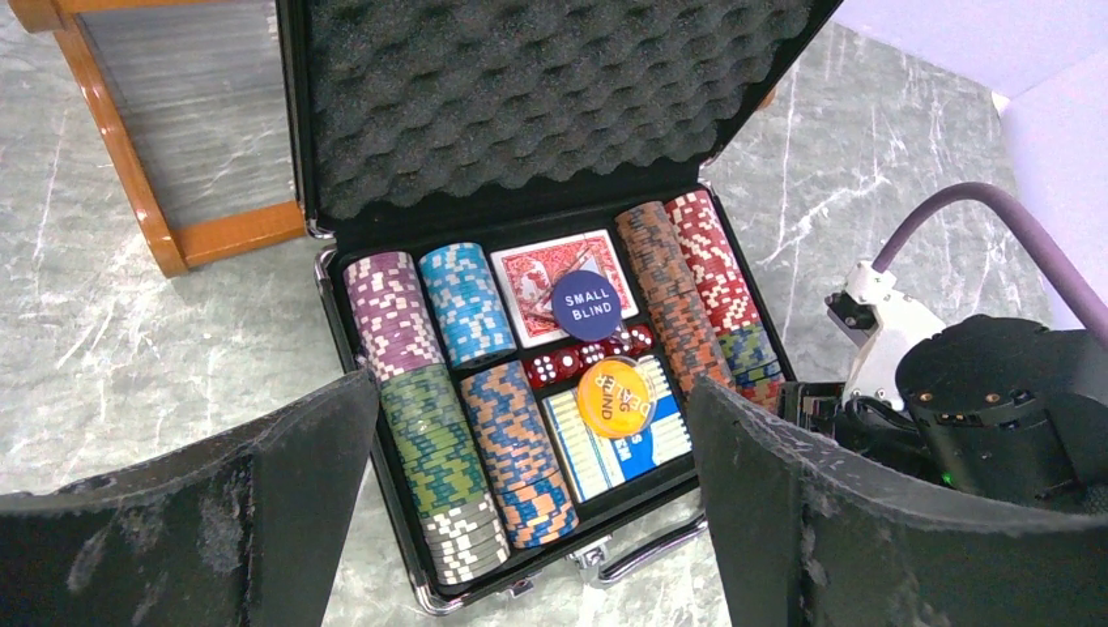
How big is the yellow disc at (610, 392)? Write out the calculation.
Actual size ≈ 5.1 cm
Edge pixels: (592, 366), (637, 433)
Size in the image = √((637 - 592)² + (433 - 366)²) = 81 px
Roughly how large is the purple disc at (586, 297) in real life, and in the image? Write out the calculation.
Actual size ≈ 4.7 cm
Edge pixels: (586, 271), (586, 340)
Size in the image = 340 - 271 = 69 px
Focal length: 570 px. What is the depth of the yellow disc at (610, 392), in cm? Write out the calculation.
Depth = focal length · actual size / size in the image = 570 · 5.1 / 81 = 35.9 cm
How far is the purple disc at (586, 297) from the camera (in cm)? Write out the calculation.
Depth = focal length · actual size / size in the image = 570 · 4.7 / 69 = 38.8 cm
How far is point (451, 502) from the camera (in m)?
0.29
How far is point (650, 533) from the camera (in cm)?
37.4
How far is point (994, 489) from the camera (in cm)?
21.5
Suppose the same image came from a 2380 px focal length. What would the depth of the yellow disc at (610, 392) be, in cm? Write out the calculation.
Depth = focal length · actual size / size in the image = 2380 · 5.1 / 81 = 149.9 cm
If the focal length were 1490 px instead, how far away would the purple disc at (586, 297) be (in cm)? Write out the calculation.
Depth = focal length · actual size / size in the image = 1490 · 4.7 / 69 = 101.5 cm
